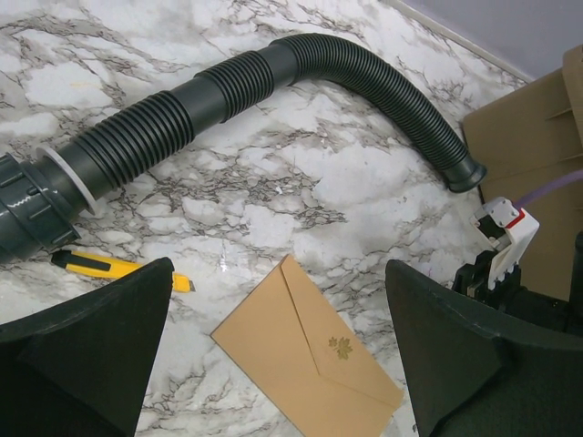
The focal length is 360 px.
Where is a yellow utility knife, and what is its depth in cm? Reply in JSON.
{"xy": [89, 264], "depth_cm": 26.8}
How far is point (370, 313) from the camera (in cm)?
41.0
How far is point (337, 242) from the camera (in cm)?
40.1
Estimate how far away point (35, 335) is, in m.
0.072
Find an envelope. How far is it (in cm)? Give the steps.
Location: (284, 336)
Opposite edges: (272, 402), (349, 330)
Apparent size = √((349 − 272)² + (402 − 330)²) = 105 px
Actual size ≈ 11.0 cm
Distance = focal length × actual size / apparent size = 360 × 11.0 / 105 = 37.7 cm
